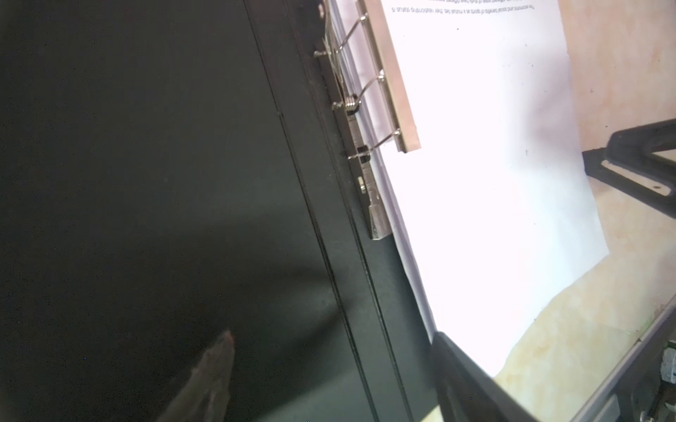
**If this photo were cut into a left photo and a right photo, which one, right or left, would the flat folder at (146, 146) mostly be missing from?**
right

**To make the flat folder at (146, 146)'s bounding box enclose the metal spine clip at (399, 91) as well, do you extend it on the left or right side?**
right

